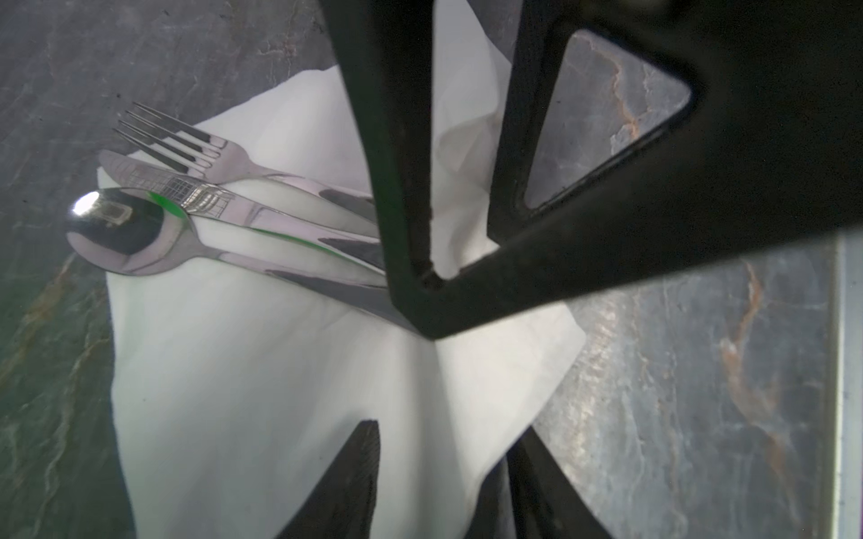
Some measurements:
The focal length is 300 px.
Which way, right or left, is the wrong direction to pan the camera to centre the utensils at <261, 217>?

right

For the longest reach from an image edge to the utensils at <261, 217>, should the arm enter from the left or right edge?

right

